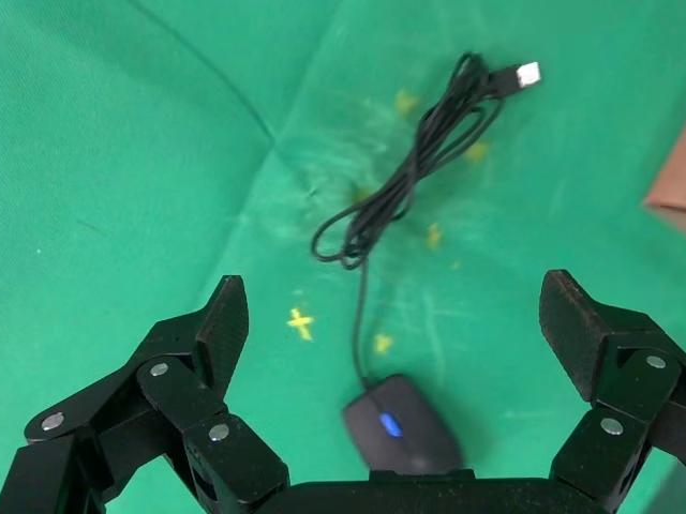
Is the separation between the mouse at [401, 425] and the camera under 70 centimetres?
Yes
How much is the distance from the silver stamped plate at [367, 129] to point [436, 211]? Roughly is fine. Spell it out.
No silver stamped plate in view
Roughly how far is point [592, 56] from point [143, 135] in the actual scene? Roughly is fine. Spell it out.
Twenty-seven centimetres
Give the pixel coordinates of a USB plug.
[527, 72]
